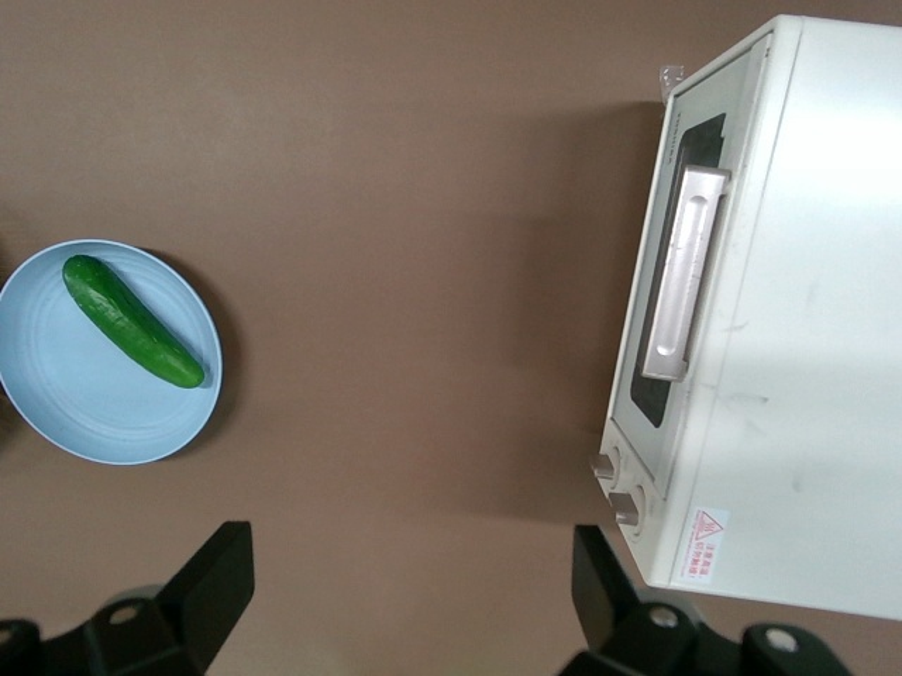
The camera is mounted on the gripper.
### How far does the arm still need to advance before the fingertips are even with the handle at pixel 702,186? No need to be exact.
19 cm

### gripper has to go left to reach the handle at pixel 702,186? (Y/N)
N

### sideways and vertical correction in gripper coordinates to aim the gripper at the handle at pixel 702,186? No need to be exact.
right: 16 cm, up: 12 cm

